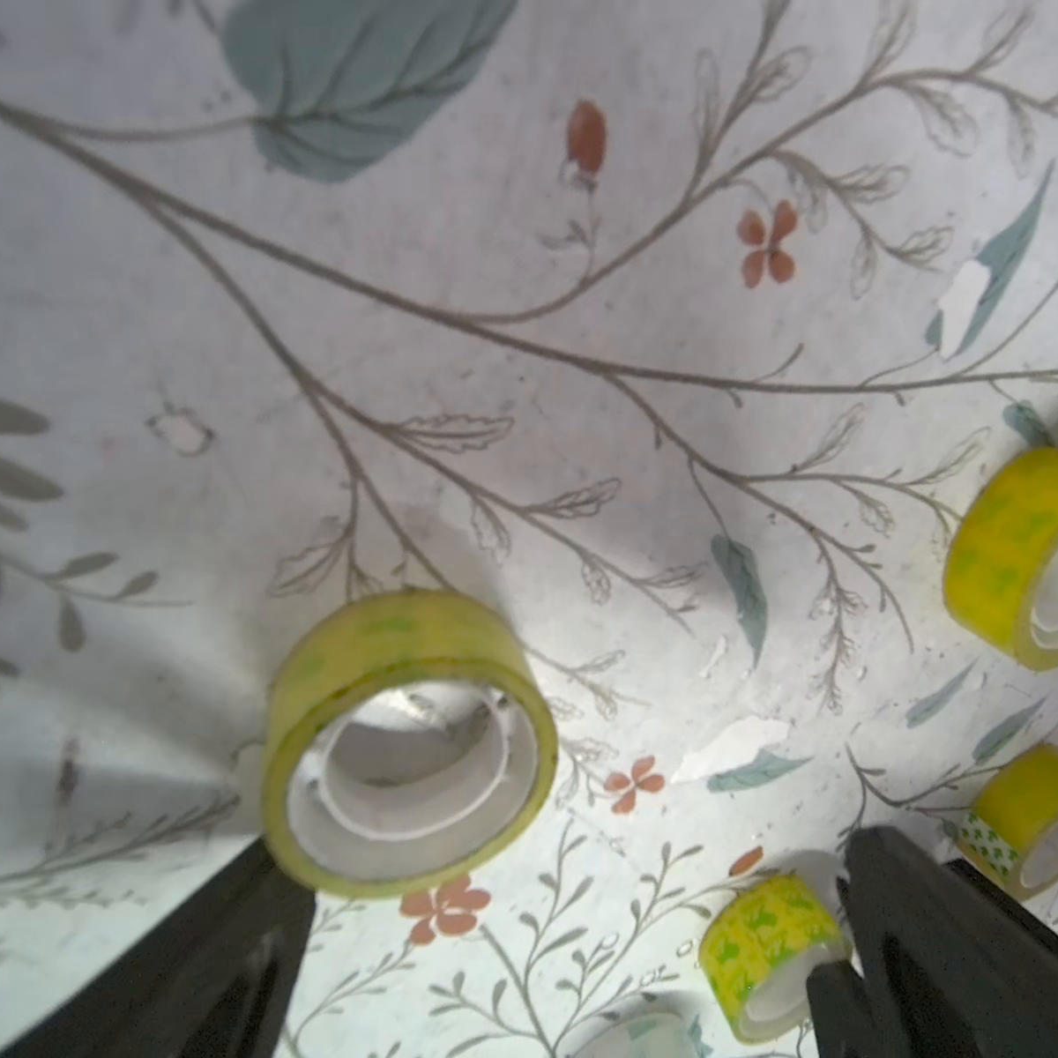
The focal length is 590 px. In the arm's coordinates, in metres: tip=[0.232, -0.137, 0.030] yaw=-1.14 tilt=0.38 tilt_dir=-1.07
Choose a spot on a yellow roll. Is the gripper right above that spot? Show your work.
Yellow roll: pixel (1052, 548)
Spot straight below the gripper: (550, 746)
Gap right in the picture ≈ 0.110 m
Gap up in the picture ≈ 0.026 m
Picture right, in the arm's axes = (cos(yaw), sin(yaw)) = (cos(-1.14), sin(-1.14)) = (0.418, -0.909)
Picture up, in the arm's axes = (-sin(yaw), cos(yaw)) = (0.909, 0.418)
Move = gap right × picture right + gap up × picture up = 0.110 × (0.418, -0.909) + 0.026 × (0.909, 0.418) = (0.070, -0.089) m
Target = tip + move = (0.232, -0.137) + (0.070, -0.089) = (0.302, -0.226) m
Length of the move = √(0.070² + (-0.089)²) = 0.113 m
Lined up (within 0.02 m)? 0.113 ≥ 0.02, so no
